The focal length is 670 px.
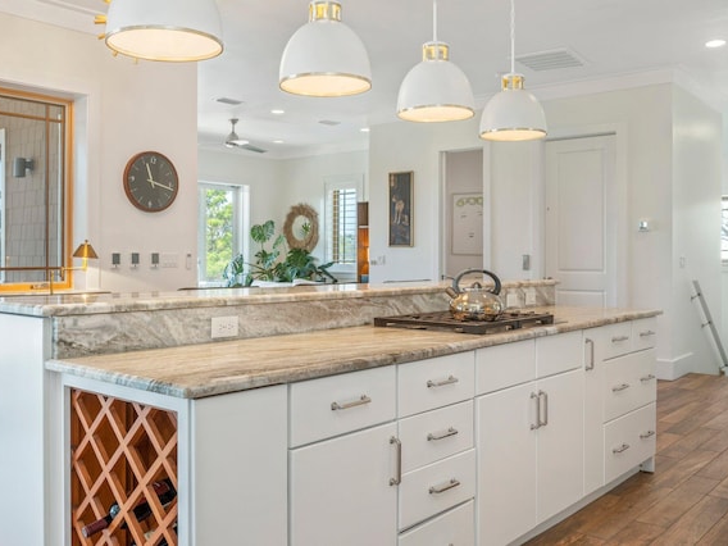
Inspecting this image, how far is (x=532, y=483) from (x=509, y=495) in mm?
179

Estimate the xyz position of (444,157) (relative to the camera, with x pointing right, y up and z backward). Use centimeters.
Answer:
(91, 131, -765)

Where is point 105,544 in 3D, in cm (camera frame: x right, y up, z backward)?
(-71, -74, -184)

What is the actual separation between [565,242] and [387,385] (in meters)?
5.17

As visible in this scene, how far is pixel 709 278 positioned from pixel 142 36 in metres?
6.82

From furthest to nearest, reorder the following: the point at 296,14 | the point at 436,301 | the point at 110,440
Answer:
the point at 296,14 → the point at 436,301 → the point at 110,440

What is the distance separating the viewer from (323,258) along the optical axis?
10747 mm

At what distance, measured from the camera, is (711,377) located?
6.59 meters

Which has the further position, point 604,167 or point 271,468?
point 604,167

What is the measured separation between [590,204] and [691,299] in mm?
1402

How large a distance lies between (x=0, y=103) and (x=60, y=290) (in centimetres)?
127

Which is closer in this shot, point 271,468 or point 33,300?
point 271,468

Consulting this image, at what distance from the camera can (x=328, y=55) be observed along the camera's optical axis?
2398 millimetres

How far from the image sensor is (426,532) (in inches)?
87.2

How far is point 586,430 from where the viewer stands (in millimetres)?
3106

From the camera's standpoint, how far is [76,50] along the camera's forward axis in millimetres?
4522

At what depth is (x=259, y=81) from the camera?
650 centimetres

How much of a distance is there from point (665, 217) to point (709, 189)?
1.43 metres

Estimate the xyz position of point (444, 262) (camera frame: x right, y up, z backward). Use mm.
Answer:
(921, 126, -7781)

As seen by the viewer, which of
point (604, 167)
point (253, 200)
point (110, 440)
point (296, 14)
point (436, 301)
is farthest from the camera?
point (253, 200)

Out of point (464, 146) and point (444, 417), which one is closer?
point (444, 417)

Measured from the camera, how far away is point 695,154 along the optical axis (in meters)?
6.76

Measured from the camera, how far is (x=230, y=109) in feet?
25.6
